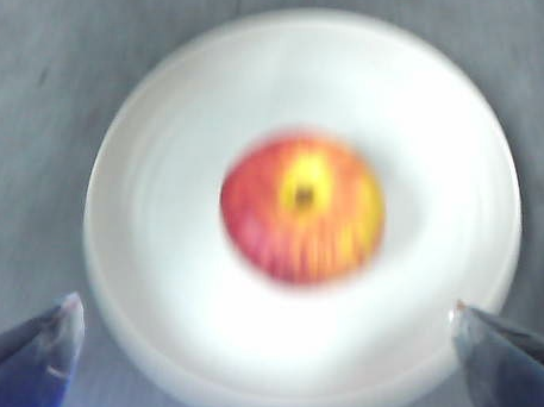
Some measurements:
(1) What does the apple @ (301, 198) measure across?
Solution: Width-wise, the apple @ (301, 198) comes in at 2.4 inches.
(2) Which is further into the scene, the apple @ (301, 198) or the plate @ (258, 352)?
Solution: Of the apple @ (301, 198) and the plate @ (258, 352), the camera is farther from the plate.
